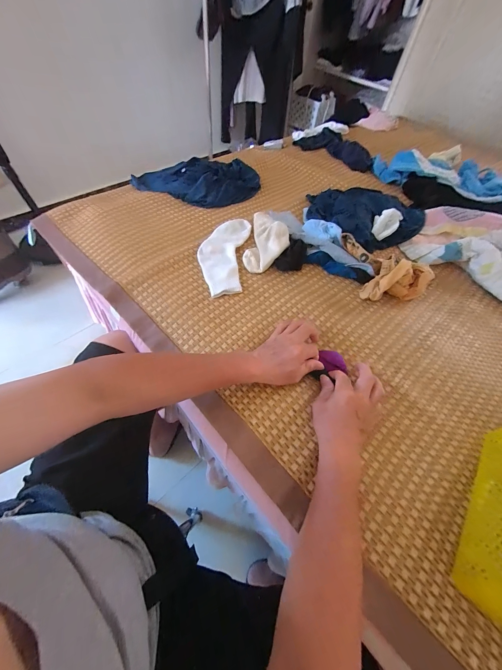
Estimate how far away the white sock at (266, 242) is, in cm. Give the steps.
Edge pixels: (268, 213), (252, 273)
Actual span ~ 16.3 cm
Span in the image = sqrt((268 - 252)**2 + (273 - 213)**2) = 62 px
Focal length ~ 250 px
Depth = focal length * actual span / span in the image = 250 * 16.3 / 62 = 65.7 cm
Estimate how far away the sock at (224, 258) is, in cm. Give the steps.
Edge pixels: (228, 221), (216, 297)
Actual span ~ 19.6 cm
Span in the image = sqrt((228 - 216)**2 + (297 - 221)**2) = 77 px
Depth = focal length * actual span / span in the image = 250 * 19.6 / 77 = 63.6 cm
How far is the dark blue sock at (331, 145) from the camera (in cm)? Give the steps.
Edge pixels: (294, 140), (371, 171)
Actual span ~ 33.4 cm
Span in the image = sqrt((371 - 294)**2 + (171 - 140)**2) = 83 px
Depth = focal length * actual span / span in the image = 250 * 33.4 / 83 = 100.6 cm
